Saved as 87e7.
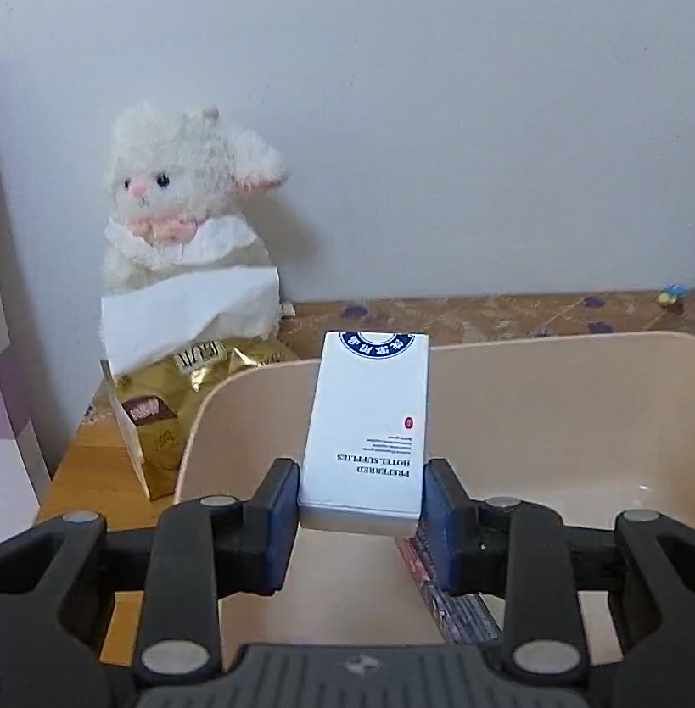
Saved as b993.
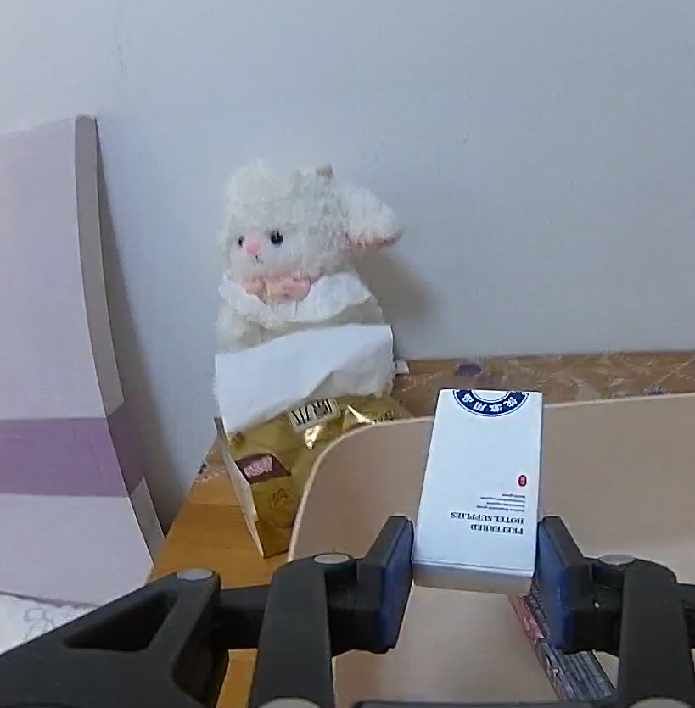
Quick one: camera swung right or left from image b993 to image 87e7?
right
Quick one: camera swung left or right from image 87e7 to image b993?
left
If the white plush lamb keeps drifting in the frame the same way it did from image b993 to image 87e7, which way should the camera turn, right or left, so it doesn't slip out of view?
left
